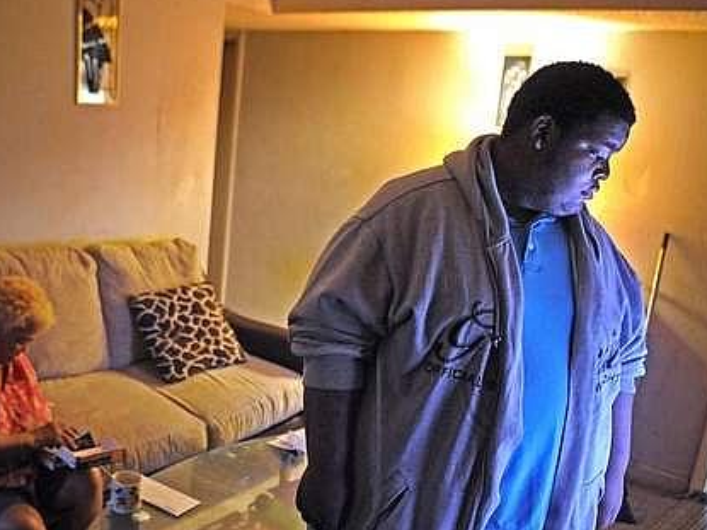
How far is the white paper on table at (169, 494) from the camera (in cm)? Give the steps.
Edges: (140, 478), (199, 505)
Actual span ≈ 16.4 cm
Span in pixels = sqrt((199 - 140)^2 + (505 - 478)^2) = 65 px
Focal length ≈ 820 px
Depth = focal length * actual span / span in pixels = 820 * 16.4 / 65 = 206.9 cm
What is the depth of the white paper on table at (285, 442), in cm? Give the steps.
Edges: (268, 442), (306, 442)
Actual span ≈ 11.6 cm
Span in pixels = 306 - 268 = 38 px
Depth = focal length * actual span / span in pixels = 820 * 11.6 / 38 = 250.3 cm
